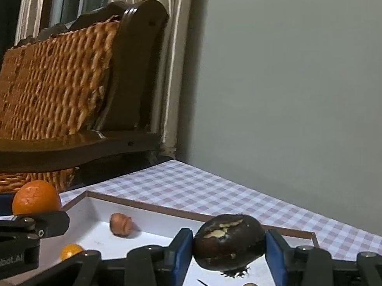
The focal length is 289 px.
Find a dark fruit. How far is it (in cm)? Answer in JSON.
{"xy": [227, 246], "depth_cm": 12.5}
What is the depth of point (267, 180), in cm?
62.1
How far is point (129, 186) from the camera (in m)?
0.530
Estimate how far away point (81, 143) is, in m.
0.523
